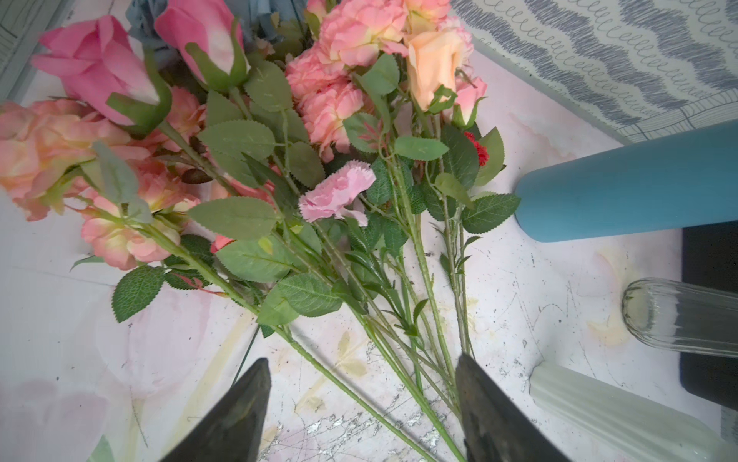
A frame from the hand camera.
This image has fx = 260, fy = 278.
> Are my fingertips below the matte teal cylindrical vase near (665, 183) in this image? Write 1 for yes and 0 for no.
1
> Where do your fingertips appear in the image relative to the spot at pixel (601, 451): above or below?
above
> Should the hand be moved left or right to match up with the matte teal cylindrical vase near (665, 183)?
right
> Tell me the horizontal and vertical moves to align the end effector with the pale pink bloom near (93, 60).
left 144 mm; up 99 mm
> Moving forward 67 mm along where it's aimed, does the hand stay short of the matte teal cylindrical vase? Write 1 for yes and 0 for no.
1
